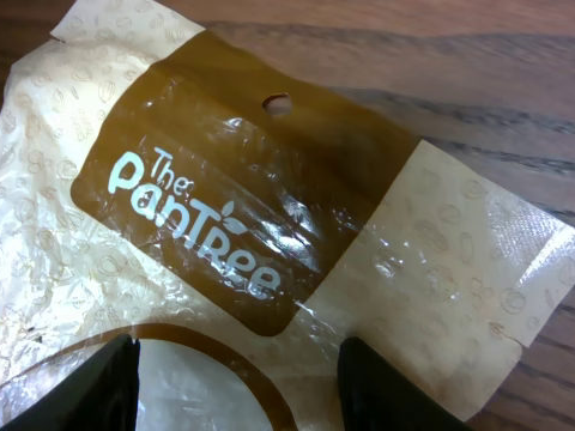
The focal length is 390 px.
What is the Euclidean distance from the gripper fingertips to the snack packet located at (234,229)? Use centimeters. About 3.1 centimeters from the snack packet located at (234,229).
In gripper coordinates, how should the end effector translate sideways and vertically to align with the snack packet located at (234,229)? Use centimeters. Aligning the claw with the snack packet located at (234,229) in gripper coordinates takes 0.3 centimeters left and 2.7 centimeters up.
